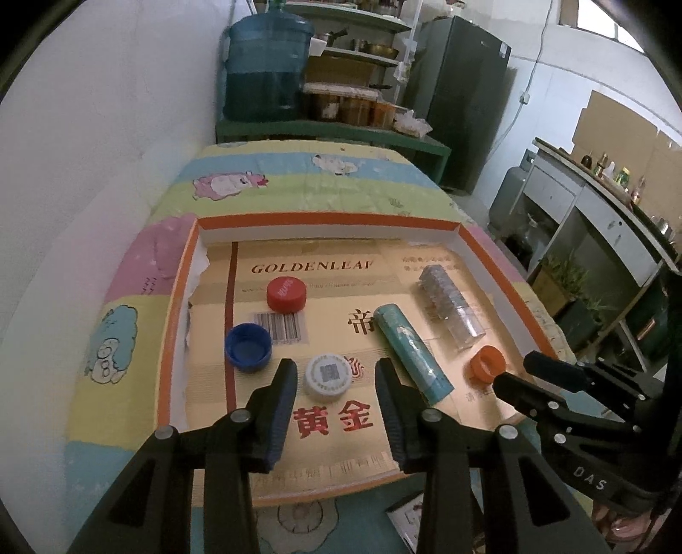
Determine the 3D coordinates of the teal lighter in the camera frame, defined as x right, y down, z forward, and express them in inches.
(2.0, 1.5, 6.9)

